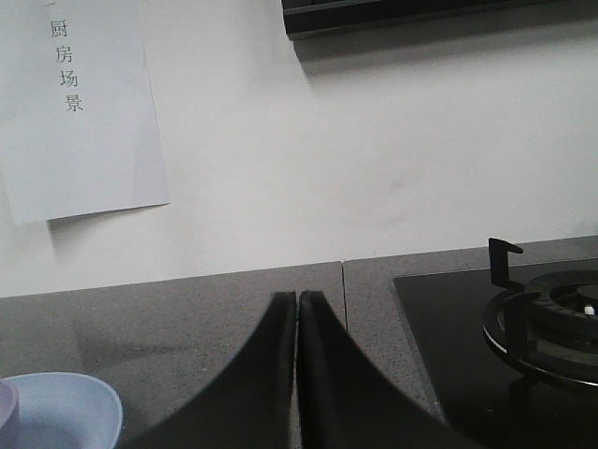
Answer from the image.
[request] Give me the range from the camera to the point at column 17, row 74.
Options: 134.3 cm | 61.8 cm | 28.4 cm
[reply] 61.8 cm
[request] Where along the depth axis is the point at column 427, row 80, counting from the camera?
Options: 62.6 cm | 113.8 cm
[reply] 62.6 cm
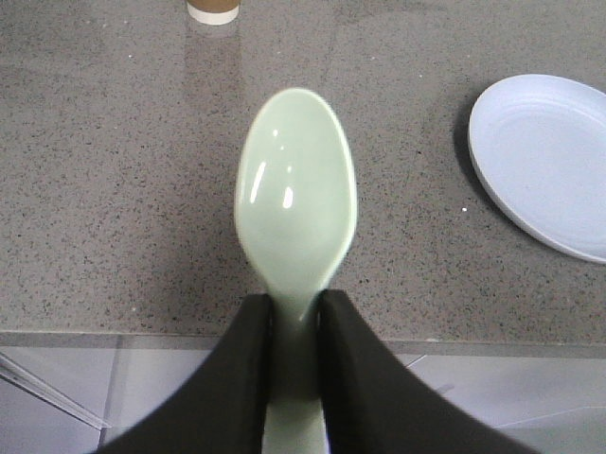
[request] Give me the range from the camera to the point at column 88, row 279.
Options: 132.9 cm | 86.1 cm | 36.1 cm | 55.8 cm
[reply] 36.1 cm
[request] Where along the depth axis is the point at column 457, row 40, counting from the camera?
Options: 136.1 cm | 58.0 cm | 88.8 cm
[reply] 58.0 cm
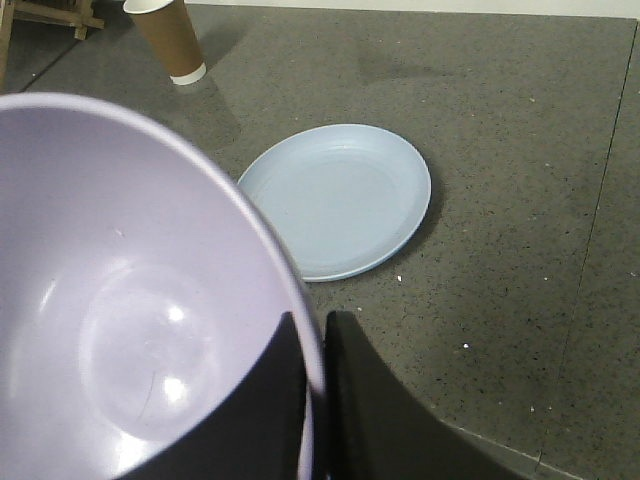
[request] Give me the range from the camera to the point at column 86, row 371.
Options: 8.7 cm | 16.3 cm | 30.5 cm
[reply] 16.3 cm
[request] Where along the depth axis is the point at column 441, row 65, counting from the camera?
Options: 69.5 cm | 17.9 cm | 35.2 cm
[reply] 69.5 cm
